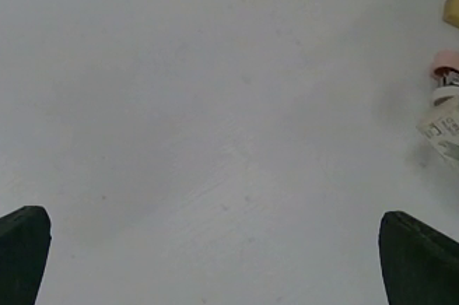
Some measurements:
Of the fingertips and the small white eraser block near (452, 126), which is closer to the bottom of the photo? the fingertips
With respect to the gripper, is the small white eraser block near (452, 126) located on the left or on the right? right
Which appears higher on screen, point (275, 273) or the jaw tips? the jaw tips
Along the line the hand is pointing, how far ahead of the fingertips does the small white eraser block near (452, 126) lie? roughly 7.1 inches
